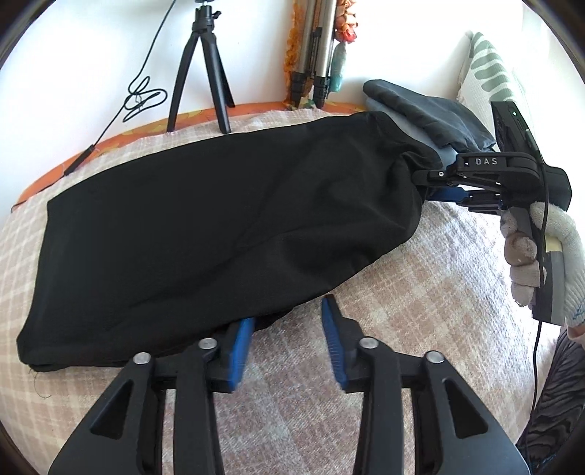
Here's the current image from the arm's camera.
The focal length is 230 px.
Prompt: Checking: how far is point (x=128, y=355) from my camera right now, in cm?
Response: Approximately 10.0 cm.

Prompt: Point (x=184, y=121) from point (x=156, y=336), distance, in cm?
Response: Just about 34.7 cm.

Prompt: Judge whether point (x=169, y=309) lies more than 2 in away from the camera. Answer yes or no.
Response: yes

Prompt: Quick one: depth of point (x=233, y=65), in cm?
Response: 29.6 cm, roughly.

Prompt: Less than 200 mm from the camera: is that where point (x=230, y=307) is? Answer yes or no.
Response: yes

